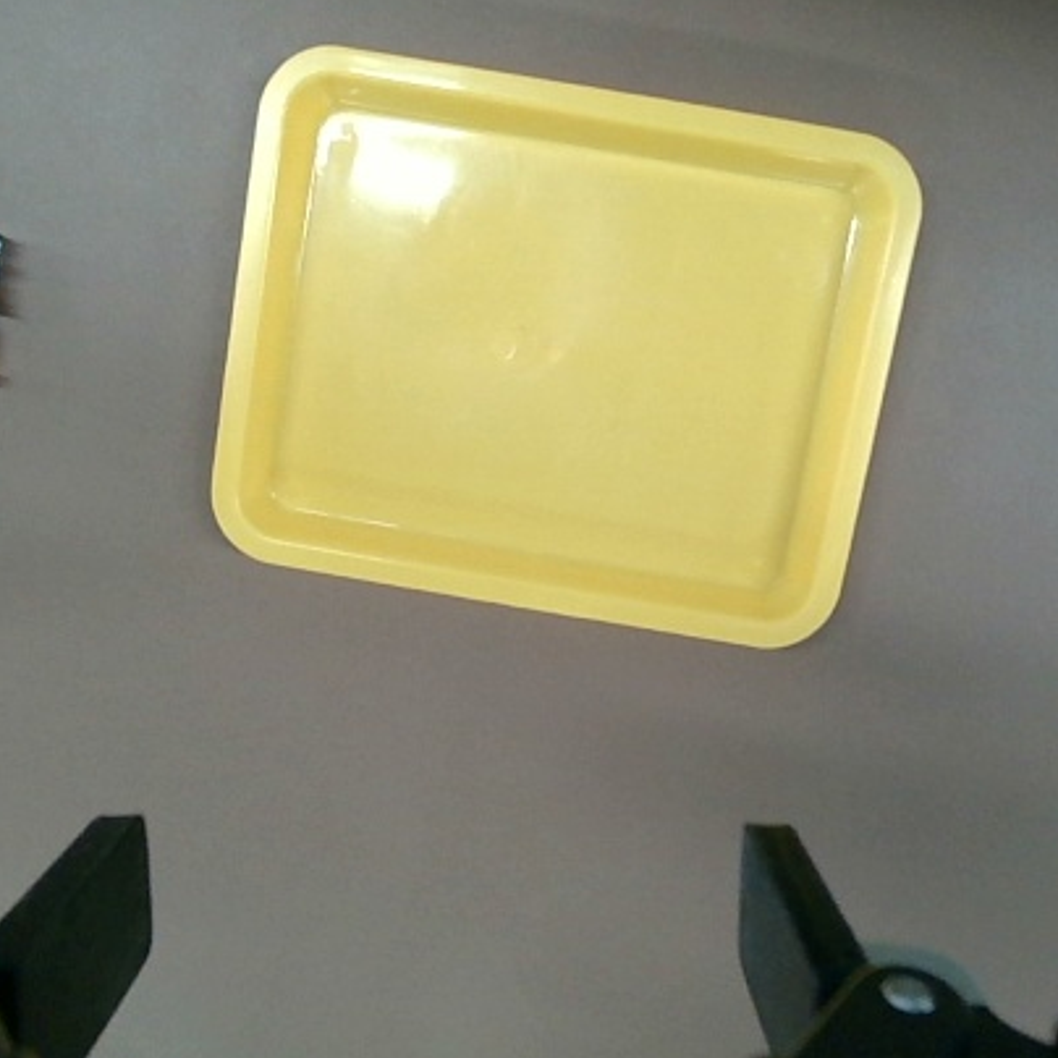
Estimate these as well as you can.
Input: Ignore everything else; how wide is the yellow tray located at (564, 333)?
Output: 0.334 meters
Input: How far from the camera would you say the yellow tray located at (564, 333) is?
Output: 0.541 meters
